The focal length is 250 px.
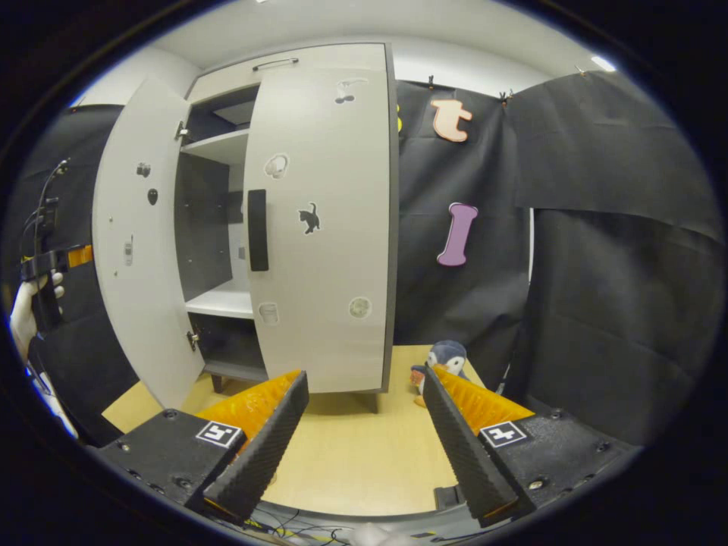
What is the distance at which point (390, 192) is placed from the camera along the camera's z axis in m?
0.367

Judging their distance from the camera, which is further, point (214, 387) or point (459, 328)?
point (459, 328)

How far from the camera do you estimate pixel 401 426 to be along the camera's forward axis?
514 mm

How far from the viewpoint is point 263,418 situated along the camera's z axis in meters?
0.085

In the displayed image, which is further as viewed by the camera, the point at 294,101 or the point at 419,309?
the point at 419,309

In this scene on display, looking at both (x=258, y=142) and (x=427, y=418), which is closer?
(x=258, y=142)

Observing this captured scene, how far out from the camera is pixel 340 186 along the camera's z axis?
1.158 feet

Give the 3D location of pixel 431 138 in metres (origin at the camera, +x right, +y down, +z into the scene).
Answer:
(0.277, -0.634, 0.835)

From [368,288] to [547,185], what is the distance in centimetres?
94.5

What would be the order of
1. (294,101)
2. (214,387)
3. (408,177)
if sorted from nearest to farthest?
1. (294,101)
2. (214,387)
3. (408,177)

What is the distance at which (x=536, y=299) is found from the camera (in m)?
0.857

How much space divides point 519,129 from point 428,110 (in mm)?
474

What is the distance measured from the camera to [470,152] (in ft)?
2.768

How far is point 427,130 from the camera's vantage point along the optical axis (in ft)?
2.717

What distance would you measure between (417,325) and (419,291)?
17.5 centimetres

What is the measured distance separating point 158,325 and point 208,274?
236 mm

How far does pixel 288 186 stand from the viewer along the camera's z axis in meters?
0.341

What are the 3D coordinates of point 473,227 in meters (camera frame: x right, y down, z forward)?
(0.452, -0.217, 0.916)

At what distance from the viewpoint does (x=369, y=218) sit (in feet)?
1.223

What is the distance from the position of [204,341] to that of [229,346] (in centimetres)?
10.3

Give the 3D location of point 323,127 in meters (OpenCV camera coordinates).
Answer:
(-0.065, -0.268, 0.323)

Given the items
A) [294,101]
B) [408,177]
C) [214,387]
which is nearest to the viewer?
[294,101]

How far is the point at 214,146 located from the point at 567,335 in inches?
51.92
